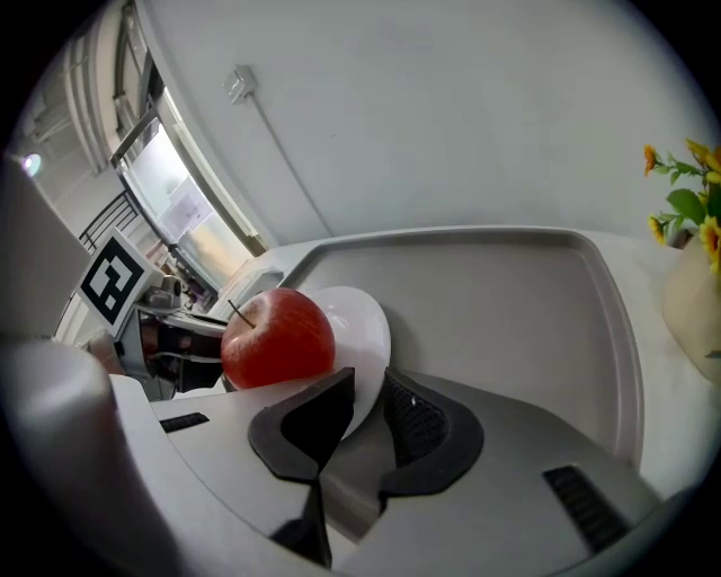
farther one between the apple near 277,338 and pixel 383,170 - Pixel 383,170
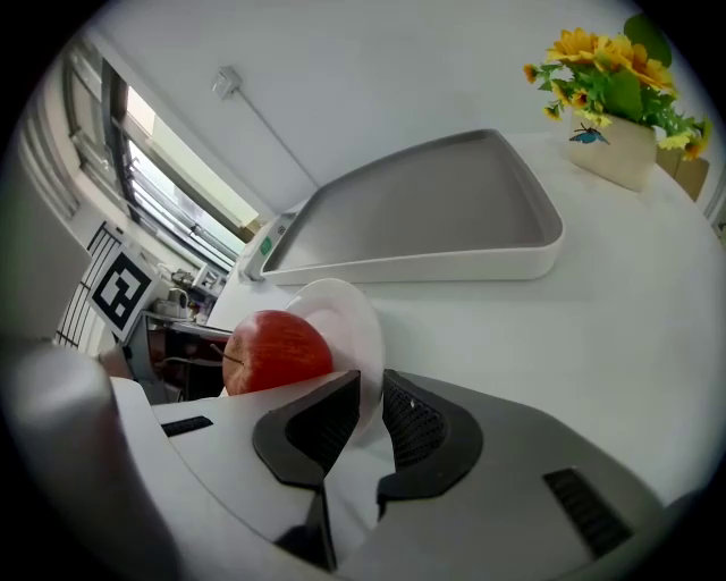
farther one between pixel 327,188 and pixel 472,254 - Pixel 327,188
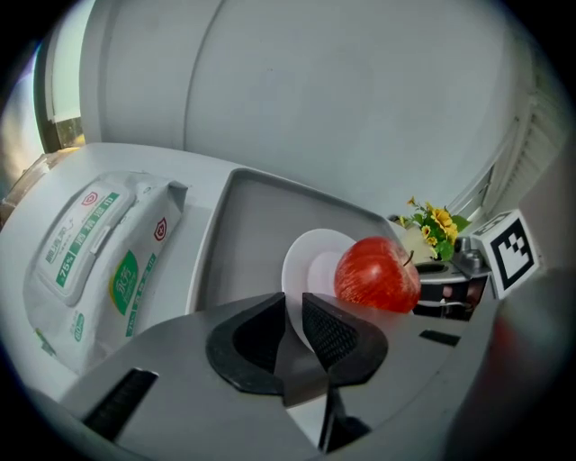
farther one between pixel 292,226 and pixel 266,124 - Pixel 266,124
